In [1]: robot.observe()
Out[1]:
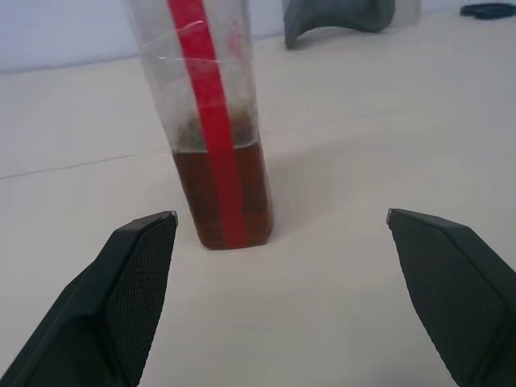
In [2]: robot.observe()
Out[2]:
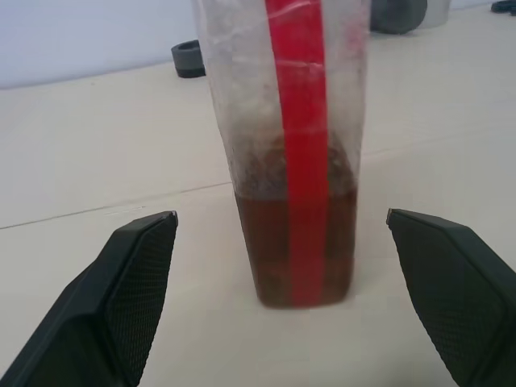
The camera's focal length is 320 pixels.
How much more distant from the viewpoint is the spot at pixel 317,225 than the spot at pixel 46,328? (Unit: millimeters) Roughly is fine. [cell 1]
The gap is 142 mm.
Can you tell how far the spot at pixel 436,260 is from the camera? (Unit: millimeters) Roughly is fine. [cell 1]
Looks like 76 mm.
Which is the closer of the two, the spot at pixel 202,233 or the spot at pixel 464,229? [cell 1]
The closer one is the spot at pixel 464,229.
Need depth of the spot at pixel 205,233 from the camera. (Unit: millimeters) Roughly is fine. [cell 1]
191 mm.
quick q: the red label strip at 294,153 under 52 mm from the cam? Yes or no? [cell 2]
no
